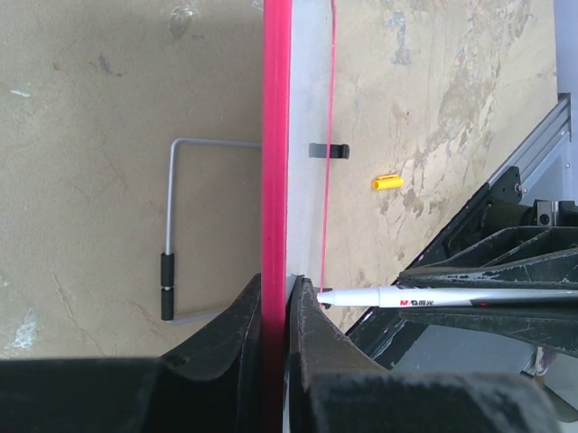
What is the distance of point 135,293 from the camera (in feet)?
1.013

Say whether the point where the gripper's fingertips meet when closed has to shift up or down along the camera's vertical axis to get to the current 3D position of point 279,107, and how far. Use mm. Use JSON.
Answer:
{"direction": "up", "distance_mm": 52}

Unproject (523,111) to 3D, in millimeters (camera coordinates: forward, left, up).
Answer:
(605, -375, 168)

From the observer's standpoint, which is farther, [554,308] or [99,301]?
[99,301]

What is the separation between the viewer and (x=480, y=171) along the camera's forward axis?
1.871 feet

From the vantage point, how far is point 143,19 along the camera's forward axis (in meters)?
0.270

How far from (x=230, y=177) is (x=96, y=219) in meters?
0.109

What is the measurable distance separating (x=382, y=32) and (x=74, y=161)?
0.317 m

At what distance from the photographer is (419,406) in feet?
0.101

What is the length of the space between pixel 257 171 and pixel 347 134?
4.45 inches

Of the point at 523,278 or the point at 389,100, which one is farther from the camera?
the point at 389,100

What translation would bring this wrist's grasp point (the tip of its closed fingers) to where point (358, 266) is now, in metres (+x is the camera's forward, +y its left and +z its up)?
(0.310, -0.086, -0.034)

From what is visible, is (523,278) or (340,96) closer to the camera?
(523,278)

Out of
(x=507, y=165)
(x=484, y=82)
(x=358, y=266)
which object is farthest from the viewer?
(x=507, y=165)

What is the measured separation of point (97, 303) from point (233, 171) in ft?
0.484

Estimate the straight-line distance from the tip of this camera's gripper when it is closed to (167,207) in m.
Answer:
0.187

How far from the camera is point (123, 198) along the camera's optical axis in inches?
11.34

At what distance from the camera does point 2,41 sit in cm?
23.1

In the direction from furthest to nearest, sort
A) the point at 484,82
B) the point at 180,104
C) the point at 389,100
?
the point at 484,82
the point at 389,100
the point at 180,104

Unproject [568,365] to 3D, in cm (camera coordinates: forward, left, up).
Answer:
(100.4, -75.2, -40.2)

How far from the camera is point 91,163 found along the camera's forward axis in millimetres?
271

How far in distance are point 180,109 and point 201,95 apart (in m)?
0.021

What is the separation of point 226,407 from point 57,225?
263mm

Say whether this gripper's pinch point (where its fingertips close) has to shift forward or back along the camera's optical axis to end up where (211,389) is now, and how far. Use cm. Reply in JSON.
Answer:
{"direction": "back", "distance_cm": 10.3}

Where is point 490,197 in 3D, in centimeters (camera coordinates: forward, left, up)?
(58.8, -31.2, 3.0)

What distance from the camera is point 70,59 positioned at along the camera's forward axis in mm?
251

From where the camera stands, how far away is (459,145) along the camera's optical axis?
522 mm
